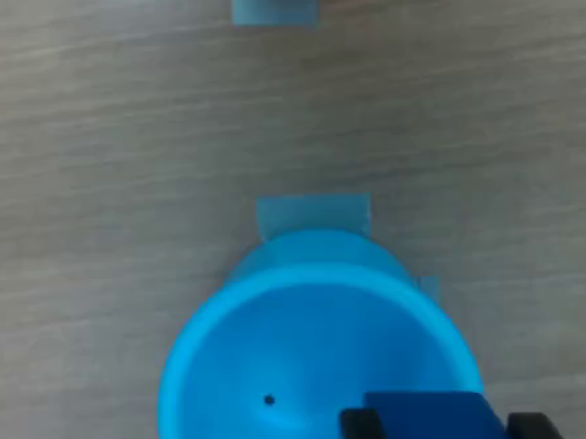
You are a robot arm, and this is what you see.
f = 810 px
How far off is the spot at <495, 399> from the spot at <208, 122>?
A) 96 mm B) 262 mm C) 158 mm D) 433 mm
C) 158 mm
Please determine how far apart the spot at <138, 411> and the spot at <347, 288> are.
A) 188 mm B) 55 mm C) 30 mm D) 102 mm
D) 102 mm
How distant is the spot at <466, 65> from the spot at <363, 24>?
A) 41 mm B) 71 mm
A) 41 mm
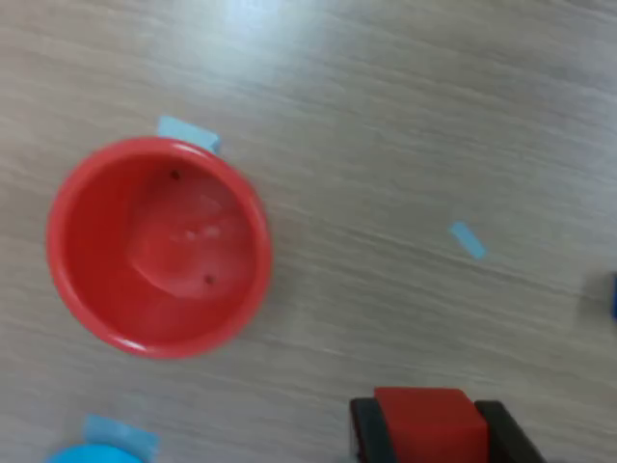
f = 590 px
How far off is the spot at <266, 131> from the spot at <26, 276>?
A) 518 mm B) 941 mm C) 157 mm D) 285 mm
C) 157 mm
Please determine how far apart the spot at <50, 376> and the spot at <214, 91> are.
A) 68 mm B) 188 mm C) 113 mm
B) 188 mm
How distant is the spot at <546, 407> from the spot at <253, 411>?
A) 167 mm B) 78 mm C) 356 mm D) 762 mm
A) 167 mm
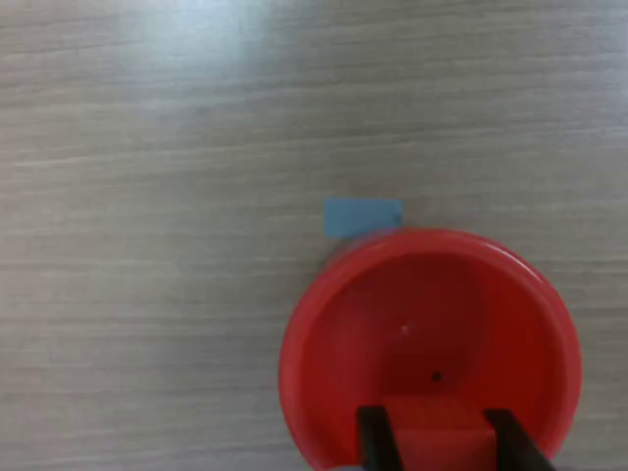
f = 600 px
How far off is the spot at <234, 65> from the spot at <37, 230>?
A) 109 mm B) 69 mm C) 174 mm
A) 109 mm
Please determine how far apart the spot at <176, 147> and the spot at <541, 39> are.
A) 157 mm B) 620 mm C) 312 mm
A) 157 mm
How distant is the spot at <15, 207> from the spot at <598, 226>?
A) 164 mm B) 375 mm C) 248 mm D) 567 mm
C) 248 mm
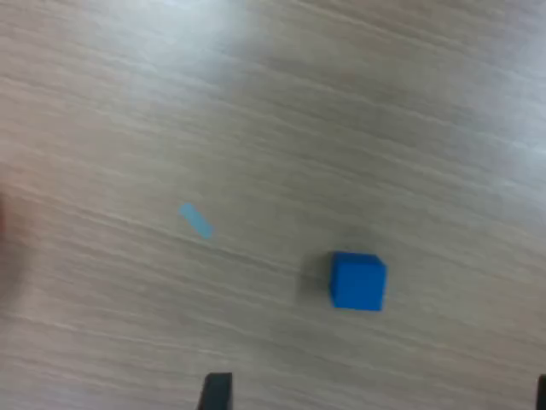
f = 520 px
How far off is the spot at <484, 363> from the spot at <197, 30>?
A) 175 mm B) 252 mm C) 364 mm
B) 252 mm
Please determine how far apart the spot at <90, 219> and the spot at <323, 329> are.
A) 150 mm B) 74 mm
A) 150 mm
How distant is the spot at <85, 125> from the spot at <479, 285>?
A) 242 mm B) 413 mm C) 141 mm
A) 242 mm
